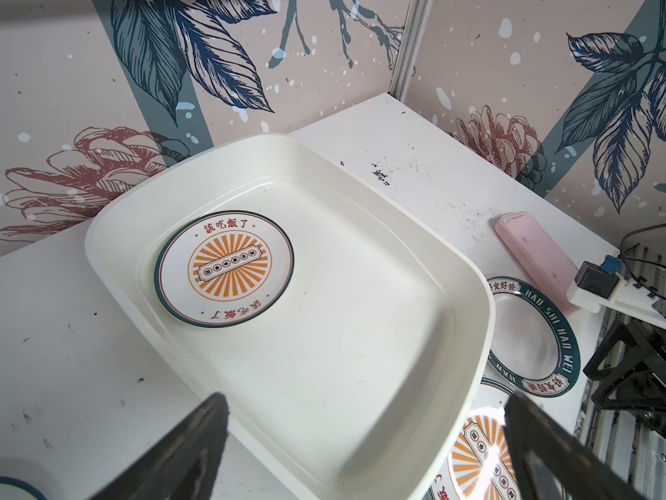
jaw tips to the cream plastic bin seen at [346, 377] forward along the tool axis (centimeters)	19.3
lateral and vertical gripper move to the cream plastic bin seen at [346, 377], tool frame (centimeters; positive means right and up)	(-2.1, -22.1)
